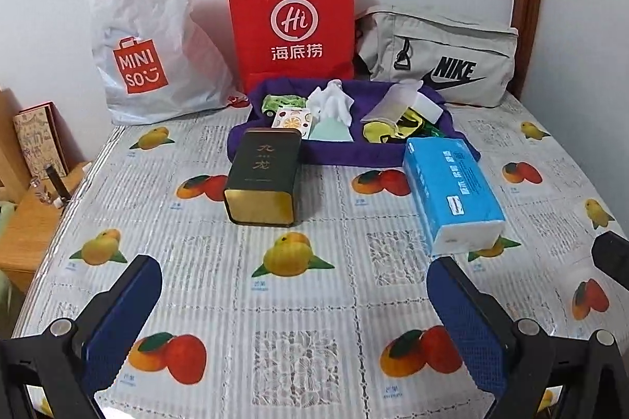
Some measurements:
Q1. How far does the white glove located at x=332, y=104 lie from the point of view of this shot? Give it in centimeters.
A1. About 53.5 cm

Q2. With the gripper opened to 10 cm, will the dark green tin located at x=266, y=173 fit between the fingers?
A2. Yes

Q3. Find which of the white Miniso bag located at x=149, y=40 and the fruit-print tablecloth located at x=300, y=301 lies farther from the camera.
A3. The white Miniso bag

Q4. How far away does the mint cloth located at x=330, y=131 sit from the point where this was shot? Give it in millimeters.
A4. About 500 mm

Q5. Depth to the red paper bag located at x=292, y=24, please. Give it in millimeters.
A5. About 546 mm

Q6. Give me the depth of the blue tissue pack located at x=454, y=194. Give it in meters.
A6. About 0.329 m

